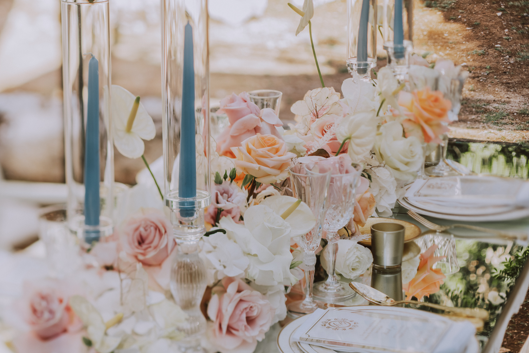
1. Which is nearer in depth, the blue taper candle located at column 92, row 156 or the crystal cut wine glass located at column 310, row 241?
I'd say the blue taper candle.
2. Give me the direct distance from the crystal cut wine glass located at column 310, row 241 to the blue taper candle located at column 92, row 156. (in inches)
The distance is about 12.7 inches.
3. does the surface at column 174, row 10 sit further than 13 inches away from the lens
Yes.
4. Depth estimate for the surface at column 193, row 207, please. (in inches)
Depth: 32.1 inches.
